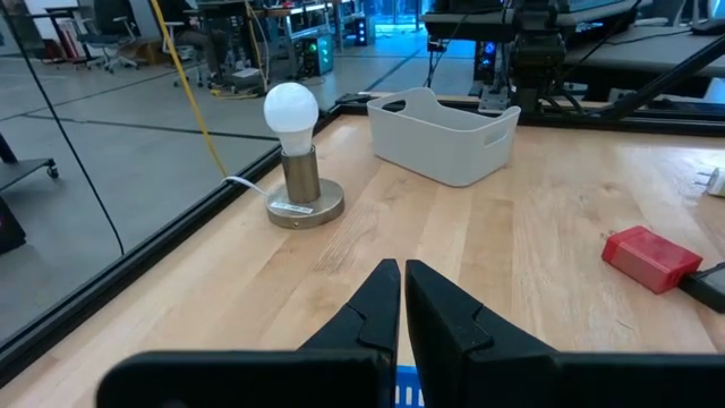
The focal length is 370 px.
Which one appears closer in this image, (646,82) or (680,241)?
(680,241)

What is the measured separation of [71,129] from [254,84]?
1765 millimetres

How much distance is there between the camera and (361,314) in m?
0.071

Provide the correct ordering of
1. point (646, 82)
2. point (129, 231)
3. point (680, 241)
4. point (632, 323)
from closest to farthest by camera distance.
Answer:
point (632, 323) < point (680, 241) < point (646, 82) < point (129, 231)

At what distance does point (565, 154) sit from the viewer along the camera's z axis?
1.876 ft

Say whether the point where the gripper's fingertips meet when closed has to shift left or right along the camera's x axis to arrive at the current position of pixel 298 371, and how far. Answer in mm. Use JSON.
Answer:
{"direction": "left", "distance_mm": 17}

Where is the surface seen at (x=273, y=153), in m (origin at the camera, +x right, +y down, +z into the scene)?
(-0.146, -0.086, 0.582)

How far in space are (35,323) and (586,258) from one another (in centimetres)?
50.7

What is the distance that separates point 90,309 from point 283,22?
4.304 m

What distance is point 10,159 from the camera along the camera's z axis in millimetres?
2466

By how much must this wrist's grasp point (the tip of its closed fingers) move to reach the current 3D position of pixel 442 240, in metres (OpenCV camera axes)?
(0.074, 0.017, 0.291)

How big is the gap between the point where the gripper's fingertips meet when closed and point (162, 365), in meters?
0.080

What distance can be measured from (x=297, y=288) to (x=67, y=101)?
5.022 meters

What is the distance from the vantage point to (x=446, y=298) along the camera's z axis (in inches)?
3.08

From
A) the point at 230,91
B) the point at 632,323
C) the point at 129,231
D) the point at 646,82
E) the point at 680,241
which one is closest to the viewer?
the point at 632,323

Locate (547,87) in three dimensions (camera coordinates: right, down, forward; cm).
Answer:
(33.1, -21.8, 66.1)

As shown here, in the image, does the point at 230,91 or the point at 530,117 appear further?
the point at 230,91

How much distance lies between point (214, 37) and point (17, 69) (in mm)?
3345

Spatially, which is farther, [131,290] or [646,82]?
[646,82]

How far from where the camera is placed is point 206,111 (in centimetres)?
362.6

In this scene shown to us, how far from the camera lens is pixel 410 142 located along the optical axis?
51.9cm

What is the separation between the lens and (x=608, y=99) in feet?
2.813

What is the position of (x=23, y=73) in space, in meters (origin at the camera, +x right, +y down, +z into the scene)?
(-4.537, -1.784, 4.817)

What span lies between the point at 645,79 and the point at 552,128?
314mm

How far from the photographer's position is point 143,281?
37.0 centimetres

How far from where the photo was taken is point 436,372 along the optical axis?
74mm

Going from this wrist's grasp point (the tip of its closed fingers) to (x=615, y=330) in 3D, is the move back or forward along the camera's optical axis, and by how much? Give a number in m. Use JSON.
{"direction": "forward", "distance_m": 0.181}
